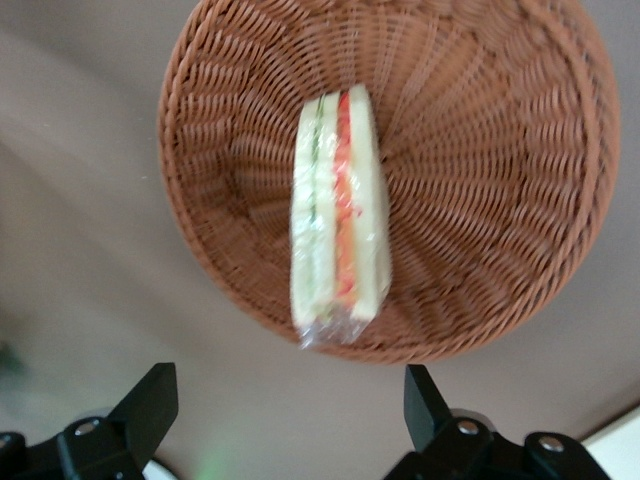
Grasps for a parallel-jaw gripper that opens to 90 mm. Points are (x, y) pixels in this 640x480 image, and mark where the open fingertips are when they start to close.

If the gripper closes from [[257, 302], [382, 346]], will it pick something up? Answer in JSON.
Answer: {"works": false, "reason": "slips"}

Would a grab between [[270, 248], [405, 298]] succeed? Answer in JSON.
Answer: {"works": true}

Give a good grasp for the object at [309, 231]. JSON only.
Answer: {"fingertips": [[274, 264], [411, 253]]}

